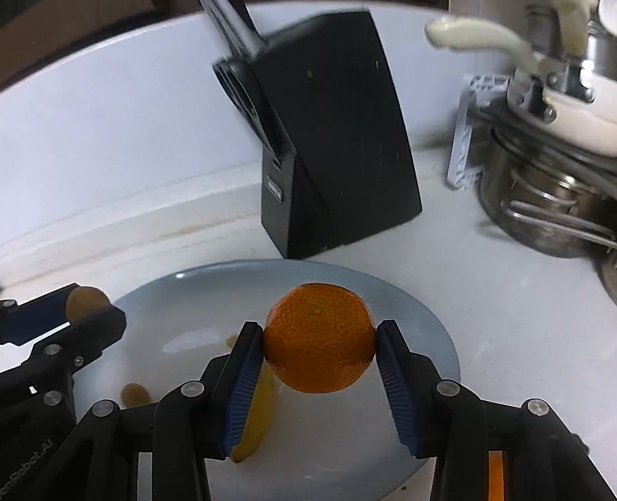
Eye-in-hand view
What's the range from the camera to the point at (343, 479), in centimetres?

16 centimetres

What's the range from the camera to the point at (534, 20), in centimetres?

21 centimetres

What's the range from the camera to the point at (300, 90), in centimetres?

21 centimetres

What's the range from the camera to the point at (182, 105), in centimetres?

29 centimetres

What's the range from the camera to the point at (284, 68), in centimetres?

20 centimetres

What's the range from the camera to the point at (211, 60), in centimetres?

27 centimetres

